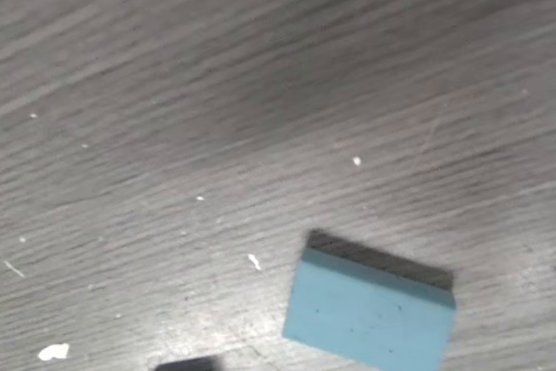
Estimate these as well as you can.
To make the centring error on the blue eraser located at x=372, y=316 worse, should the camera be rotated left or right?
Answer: Left
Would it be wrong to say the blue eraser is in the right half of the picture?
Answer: No
